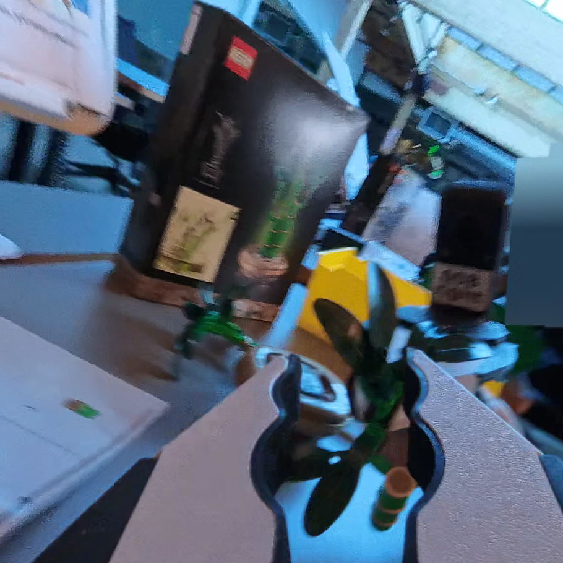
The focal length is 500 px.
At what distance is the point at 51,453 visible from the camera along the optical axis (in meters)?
0.281

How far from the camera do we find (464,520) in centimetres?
7.0

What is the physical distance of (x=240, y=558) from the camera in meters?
0.069

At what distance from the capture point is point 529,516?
6.9cm

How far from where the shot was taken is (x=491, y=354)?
0.266m

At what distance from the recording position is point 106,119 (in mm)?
523

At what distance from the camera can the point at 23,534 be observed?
23.0 centimetres

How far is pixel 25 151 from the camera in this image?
2.634 m

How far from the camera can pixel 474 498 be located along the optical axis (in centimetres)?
7.4
